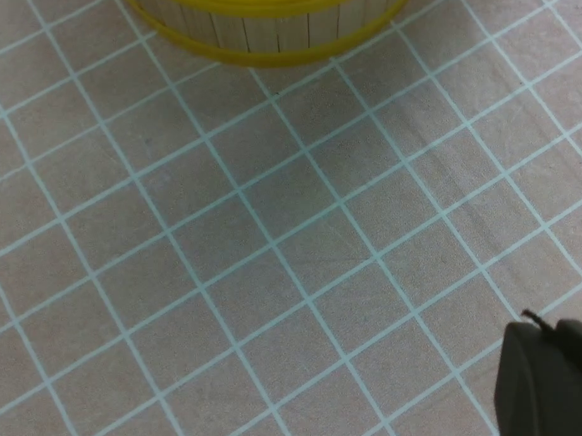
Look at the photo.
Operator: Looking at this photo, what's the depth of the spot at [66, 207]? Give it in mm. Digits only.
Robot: 349
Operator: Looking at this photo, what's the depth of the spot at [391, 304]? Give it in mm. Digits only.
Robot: 334
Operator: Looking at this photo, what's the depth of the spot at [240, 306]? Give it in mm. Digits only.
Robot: 333
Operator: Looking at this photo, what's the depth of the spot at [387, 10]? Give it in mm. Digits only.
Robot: 363
